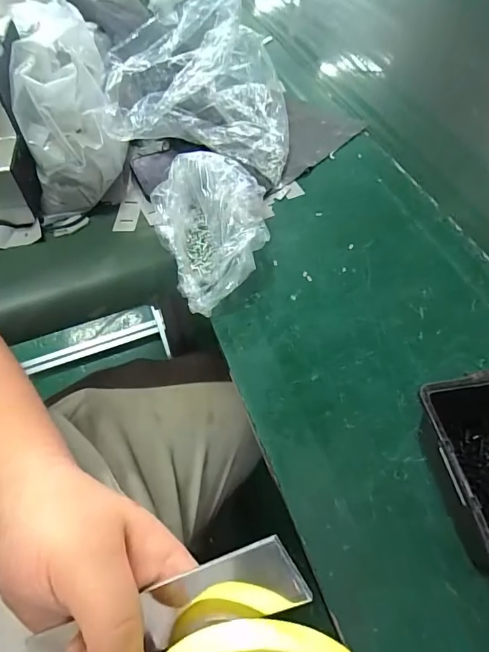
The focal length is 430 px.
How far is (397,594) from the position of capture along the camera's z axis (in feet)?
1.00

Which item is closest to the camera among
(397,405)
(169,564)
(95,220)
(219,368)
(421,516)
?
(169,564)

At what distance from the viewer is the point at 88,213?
18.66 inches

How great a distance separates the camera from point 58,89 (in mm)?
393

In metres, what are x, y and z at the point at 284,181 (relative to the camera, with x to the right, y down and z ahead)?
(0.045, -0.174, 0.513)

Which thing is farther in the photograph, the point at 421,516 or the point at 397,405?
the point at 397,405

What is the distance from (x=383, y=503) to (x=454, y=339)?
0.16 m

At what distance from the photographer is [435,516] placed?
0.33 m

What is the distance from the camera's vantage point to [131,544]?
0.619 ft

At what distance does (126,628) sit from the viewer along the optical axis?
0.16 m

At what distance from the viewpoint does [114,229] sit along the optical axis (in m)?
0.46

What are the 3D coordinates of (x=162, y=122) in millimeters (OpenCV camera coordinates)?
(-92, -227, 458)

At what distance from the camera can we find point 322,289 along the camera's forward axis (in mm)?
439

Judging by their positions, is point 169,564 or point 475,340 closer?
point 169,564

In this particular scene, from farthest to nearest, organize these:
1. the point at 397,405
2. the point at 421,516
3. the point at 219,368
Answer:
1. the point at 219,368
2. the point at 397,405
3. the point at 421,516

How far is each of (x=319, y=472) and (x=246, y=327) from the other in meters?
0.14

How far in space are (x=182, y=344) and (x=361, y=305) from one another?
0.27 meters

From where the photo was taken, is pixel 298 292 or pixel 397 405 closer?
pixel 397 405

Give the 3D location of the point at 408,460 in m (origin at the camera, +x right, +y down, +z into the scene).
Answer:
(0.123, 0.101, 0.353)

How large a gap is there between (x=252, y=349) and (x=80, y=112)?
1.023 ft

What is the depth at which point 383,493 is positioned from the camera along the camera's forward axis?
13.35 inches

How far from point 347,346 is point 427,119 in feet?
2.42

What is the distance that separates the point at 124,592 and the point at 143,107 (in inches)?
17.51
